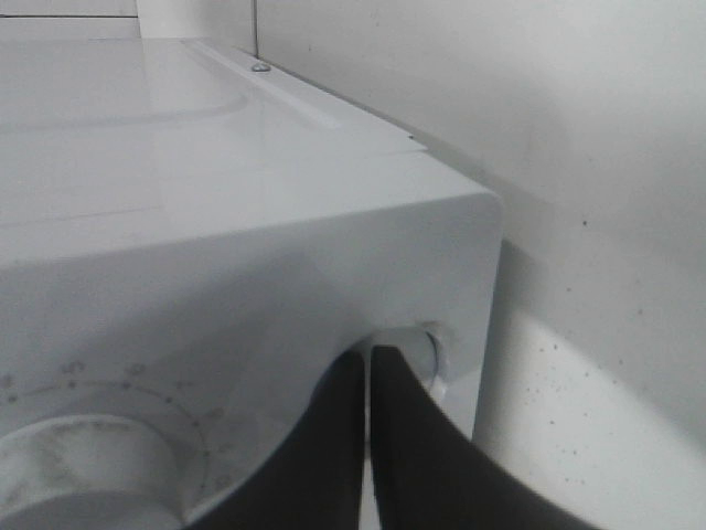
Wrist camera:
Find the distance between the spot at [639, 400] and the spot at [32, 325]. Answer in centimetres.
around 10.9 cm
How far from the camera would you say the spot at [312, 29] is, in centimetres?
around 24.8 cm
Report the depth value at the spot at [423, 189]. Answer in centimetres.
around 11.7 cm
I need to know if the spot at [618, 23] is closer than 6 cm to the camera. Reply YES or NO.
NO
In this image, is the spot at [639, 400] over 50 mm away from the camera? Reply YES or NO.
YES
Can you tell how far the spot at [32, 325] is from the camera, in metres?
around 0.082 m
